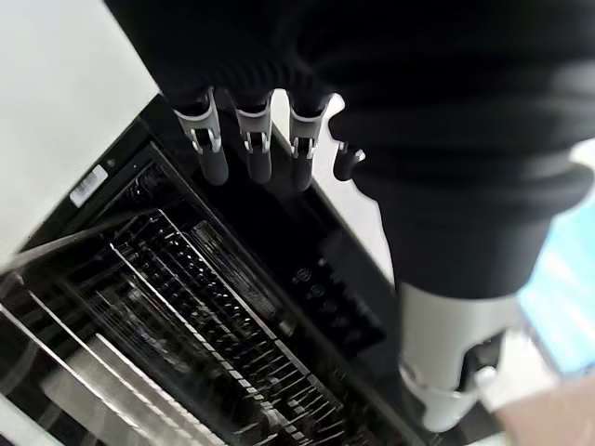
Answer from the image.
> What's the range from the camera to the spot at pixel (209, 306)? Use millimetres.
402
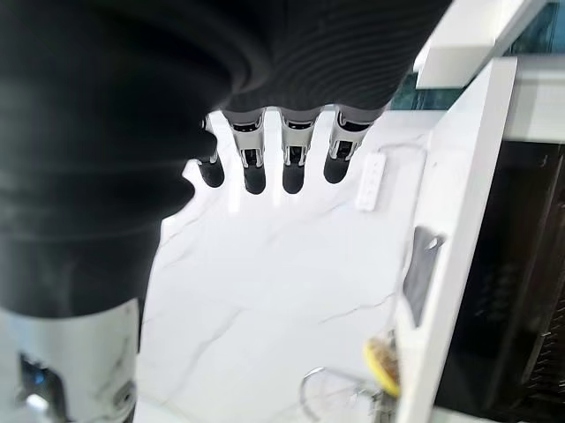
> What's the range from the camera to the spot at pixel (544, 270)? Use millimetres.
537
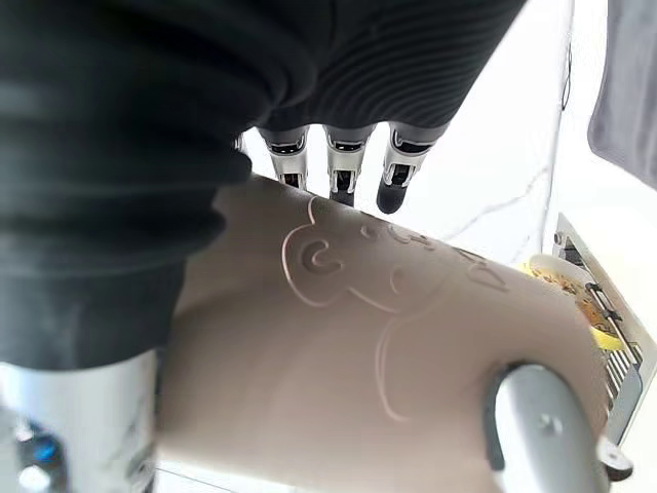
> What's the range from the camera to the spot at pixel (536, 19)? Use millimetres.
563
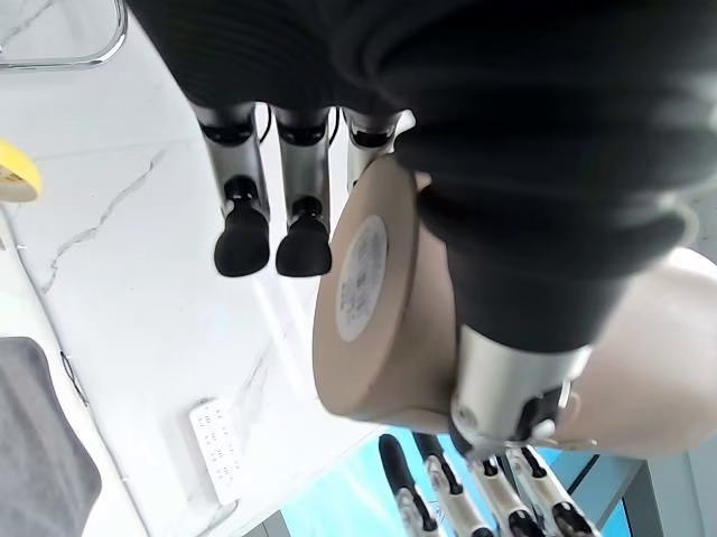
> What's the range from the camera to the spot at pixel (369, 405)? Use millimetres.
100
